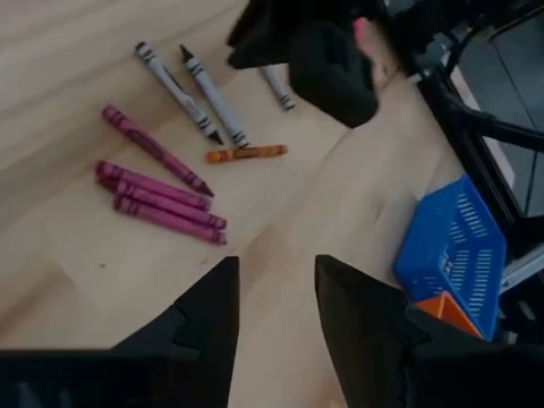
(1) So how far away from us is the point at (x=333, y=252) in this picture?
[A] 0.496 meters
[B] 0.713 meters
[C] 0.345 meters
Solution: [C]
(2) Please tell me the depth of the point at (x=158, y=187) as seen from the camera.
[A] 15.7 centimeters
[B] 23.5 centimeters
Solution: [B]
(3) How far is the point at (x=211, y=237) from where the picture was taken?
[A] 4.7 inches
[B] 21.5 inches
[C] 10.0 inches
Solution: [C]
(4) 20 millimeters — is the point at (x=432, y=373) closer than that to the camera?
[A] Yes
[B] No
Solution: [B]
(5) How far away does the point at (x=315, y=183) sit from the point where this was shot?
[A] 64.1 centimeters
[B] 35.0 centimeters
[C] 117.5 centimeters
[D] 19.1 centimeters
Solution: [B]
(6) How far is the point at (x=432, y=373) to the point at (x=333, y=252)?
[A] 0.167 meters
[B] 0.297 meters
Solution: [B]
